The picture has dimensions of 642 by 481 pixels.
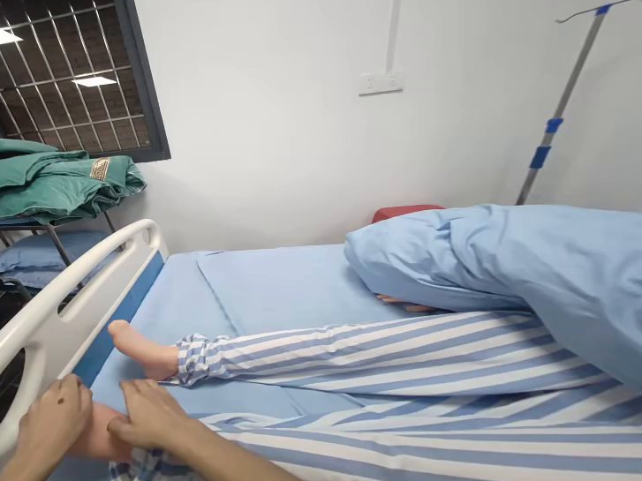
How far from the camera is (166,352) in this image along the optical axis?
483 millimetres

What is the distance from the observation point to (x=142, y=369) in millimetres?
505

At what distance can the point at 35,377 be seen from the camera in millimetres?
319

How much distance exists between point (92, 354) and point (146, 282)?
0.338m

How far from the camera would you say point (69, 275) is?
39.2 centimetres

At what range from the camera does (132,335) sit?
0.462 metres

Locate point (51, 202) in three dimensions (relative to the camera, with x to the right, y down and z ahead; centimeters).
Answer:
(-85.6, -16.1, 65.3)

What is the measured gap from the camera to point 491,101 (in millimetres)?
1386

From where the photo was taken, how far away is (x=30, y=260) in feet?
3.137

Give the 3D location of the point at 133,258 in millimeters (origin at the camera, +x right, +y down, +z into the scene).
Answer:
(-504, 76, 653)

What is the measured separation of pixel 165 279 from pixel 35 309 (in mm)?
510

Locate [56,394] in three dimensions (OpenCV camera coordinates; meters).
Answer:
(-0.324, 0.271, 0.271)

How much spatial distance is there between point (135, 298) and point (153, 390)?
1.400ft

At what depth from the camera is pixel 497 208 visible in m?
0.716

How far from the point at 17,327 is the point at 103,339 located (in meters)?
0.254

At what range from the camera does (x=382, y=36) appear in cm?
115.3

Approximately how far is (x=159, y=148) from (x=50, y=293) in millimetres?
1151

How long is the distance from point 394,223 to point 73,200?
1.031 metres
